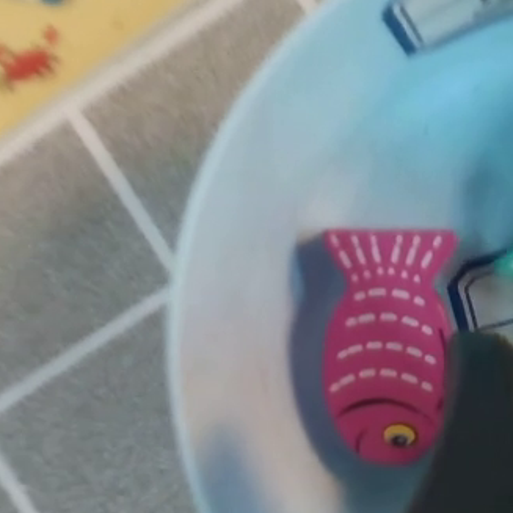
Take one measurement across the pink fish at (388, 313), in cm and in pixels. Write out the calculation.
Real size ≈ 3.9 cm
Endpoints: (387, 463), (390, 231)
Size in the image = √((390 - 387)² + (463 - 231)²) = 232 px
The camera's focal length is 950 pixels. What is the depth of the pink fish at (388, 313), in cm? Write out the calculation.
Depth = focal length × real size / size in the image = 950 × 3.9 / 232 = 16.0 cm
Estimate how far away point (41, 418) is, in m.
0.182
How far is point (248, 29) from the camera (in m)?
0.181
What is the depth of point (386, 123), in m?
0.170
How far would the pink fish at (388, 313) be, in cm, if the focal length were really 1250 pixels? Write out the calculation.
Depth = focal length × real size / size in the image = 1250 × 3.9 / 232 = 21.0 cm
